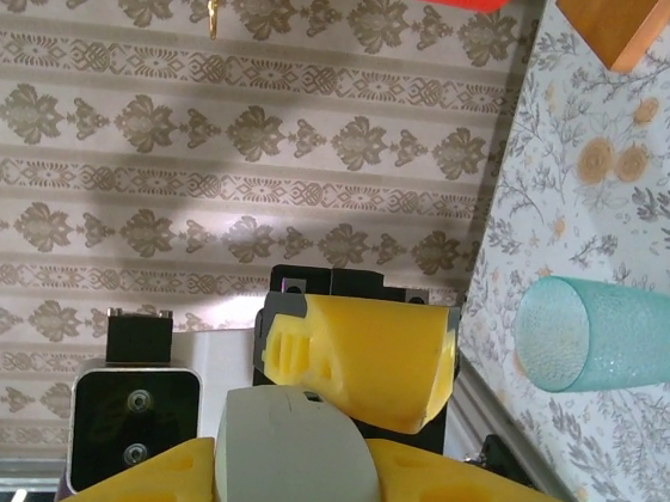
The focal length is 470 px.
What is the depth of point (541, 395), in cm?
45.8
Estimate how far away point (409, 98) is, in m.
0.589
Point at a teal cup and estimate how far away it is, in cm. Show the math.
Location: (589, 336)
Edges: (591, 281), (591, 390)
Apparent span = 390 - 281 = 109 px
Real span: about 6.7 cm
Distance from the camera = focal length * real span / apparent span = 470 * 6.7 / 109 = 28.9 cm
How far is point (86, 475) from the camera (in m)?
0.148
